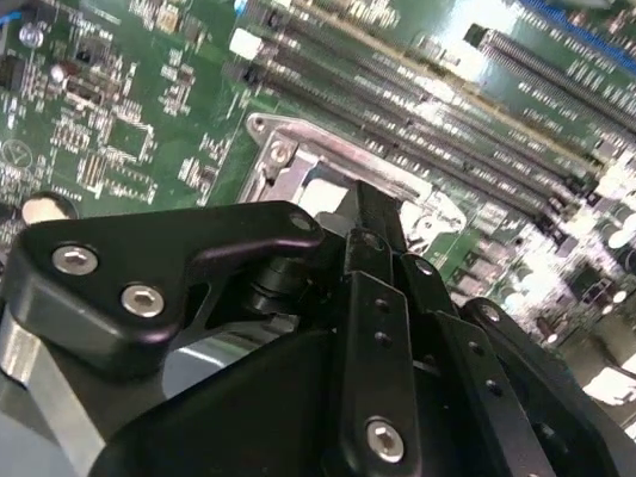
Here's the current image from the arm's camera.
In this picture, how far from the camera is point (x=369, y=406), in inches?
2.7 inches.

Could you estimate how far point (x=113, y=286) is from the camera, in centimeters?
7.4 centimeters.

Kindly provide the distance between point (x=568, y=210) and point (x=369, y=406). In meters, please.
0.156 meters.

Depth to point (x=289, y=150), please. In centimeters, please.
19.0 centimeters.

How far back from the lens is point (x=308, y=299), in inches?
4.6 inches.

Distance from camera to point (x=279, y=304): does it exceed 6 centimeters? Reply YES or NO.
YES.

